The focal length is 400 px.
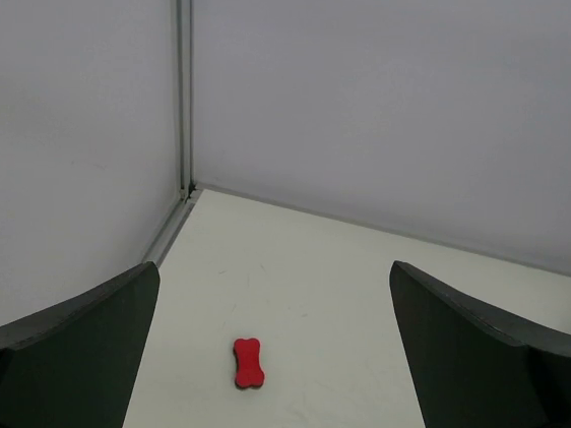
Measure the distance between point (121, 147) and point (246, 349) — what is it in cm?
34.3

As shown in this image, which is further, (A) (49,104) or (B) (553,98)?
(B) (553,98)

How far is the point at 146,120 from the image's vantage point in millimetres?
636

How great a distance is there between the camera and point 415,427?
533mm

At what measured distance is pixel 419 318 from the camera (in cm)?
12.2

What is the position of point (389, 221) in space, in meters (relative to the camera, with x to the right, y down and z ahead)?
(0.218, 0.015, 0.841)

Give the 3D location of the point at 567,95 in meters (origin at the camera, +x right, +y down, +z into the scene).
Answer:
(0.442, -0.186, 0.632)

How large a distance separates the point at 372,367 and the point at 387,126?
408mm

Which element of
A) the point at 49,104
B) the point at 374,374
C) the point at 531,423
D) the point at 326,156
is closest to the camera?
the point at 531,423

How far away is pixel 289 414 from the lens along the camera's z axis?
1.710 ft

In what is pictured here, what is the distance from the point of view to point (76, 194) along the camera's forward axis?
1.619 feet

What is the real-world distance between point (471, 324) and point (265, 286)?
59.9 centimetres

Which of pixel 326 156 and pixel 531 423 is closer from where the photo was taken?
pixel 531 423

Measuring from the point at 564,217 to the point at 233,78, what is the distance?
0.674m

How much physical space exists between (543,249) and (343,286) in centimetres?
44.1

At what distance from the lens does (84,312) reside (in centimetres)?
9.3

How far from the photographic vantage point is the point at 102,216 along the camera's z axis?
56.5cm

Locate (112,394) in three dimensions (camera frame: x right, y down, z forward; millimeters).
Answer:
(-48, 50, 107)

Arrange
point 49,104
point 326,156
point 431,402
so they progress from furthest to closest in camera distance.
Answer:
point 326,156, point 49,104, point 431,402

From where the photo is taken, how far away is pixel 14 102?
1.184 feet

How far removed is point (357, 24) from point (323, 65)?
81 mm

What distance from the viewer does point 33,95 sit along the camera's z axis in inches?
14.98
